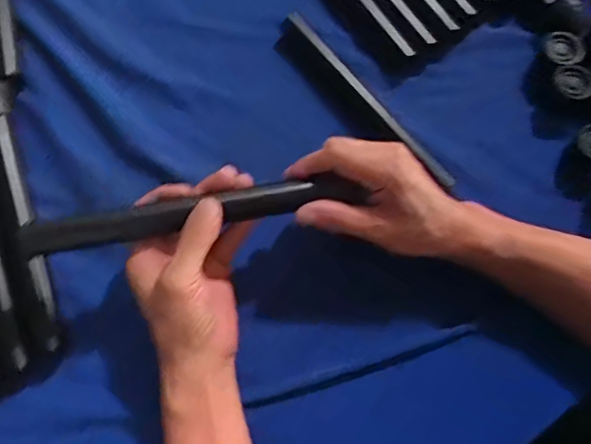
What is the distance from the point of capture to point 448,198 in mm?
409

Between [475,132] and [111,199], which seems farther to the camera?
[475,132]

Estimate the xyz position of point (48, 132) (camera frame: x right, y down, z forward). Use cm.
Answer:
(-22.3, -8.1, 45.8)

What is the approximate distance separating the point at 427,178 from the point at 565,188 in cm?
16.4

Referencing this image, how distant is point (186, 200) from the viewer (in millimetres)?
385

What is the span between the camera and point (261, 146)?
1.585 ft

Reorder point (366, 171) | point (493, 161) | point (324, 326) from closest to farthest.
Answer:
point (366, 171)
point (324, 326)
point (493, 161)

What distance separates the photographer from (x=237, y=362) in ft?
1.33

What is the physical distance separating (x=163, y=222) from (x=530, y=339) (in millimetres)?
302

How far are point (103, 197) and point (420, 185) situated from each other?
10.37 inches

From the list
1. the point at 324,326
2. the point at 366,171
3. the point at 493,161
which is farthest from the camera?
the point at 493,161

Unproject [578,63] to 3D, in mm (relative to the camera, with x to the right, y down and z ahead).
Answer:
(259, -146, 494)

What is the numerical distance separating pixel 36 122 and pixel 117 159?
0.08m

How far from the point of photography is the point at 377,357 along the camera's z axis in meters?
0.43

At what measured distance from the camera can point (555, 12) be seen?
50.5 centimetres

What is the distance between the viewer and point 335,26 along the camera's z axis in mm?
518

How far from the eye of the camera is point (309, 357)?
421 mm

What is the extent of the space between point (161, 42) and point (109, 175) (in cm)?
14.6

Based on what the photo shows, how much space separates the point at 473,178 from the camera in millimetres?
489

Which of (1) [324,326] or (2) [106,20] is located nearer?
(1) [324,326]

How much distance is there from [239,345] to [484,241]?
0.20 meters

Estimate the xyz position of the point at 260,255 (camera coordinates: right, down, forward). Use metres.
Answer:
(-0.030, 0.028, 0.451)

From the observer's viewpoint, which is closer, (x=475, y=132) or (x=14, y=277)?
(x=14, y=277)
